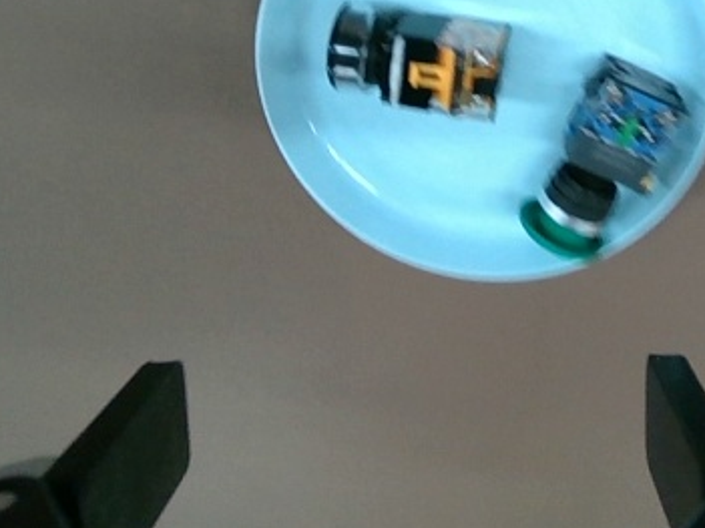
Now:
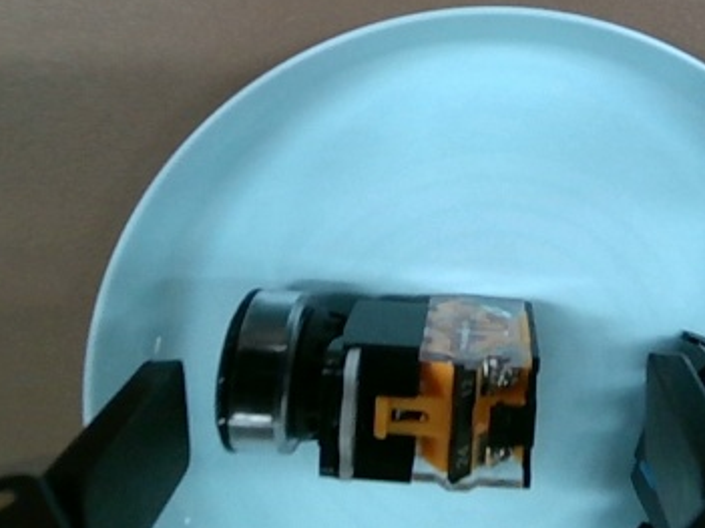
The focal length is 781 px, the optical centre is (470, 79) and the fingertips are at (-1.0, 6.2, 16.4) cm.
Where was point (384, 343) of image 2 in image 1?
[417, 35]
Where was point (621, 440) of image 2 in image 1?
[560, 111]
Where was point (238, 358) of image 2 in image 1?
[338, 39]
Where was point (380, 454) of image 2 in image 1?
[412, 94]
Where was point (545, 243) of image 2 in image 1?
out of view
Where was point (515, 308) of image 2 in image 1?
[500, 27]
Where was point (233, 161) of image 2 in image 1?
out of view
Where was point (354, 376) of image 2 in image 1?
[400, 52]
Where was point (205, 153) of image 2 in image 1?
out of view
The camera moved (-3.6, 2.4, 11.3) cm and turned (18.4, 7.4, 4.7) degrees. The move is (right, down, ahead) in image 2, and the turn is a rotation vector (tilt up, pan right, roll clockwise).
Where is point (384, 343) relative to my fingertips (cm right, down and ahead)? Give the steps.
Same point in image 1: (417, 35)
Lens distortion: small
Without the rotation = (417, 35) rotated by (-18.4, -7.4, -4.7) degrees = (317, 302)
Parallax in x = 317 - 384 = -67 px
Pixels from centre = 317 - 470 = -153 px
Depth = (focal length * move right - pixels from centre * move ahead) / parallax = (781 * (-3.6) - (-153) * 11.3) / (-67) = (-2811.6 - (-1728.9)) / (-67) = -1082.7 / (-67) = 16.2 cm
Right of the camera = (x - centre x) * depth / focal length = (384 - 470) * 16.2 / 781 = -1.8 cm
Down from the camera = (y - centre y) * depth / focal length = (343 - 79) * 16.2 / 781 = 5.5 cm
Offset = (right, down, depth) - fingertips = (-1.8, 5.5, 16.2) - (-1.0, 6.2, 16.4) = (-0.8, -0.7, -0.2) cm
Would the fingertips close on that exact spot? yes
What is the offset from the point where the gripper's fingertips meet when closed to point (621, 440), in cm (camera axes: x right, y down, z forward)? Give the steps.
Same point in image 1: (560, 111)
Lens distortion: small
Without the rotation = (560, 111) rotated by (-18.4, -7.4, -4.7) degrees = (474, 370)
Parallax in x = 474 - 621 = -147 px
Pixels from centre = 474 - 470 = 4 px
Depth = (focal length * move right - pixels from centre * move ahead) / parallax = (781 * (-3.6) - 4 * 11.3) / (-147) = (-2811.6 - 45.2) / (-147) = -2856.8 / (-147) = 19.4 cm
Right of the camera = (x - centre x) * depth / focal length = (621 - 470) * 19.4 / 781 = 3.8 cm
Down from the camera = (y - centre y) * depth / focal length = (440 - 79) * 19.4 / 781 = 9.0 cm
Offset = (right, down, depth) - fingertips = (3.8, 9.0, 19.4) - (-1.0, 6.2, 16.4) = (4.8, 2.8, 3.0) cm
Would the fingertips close on that exact spot? no
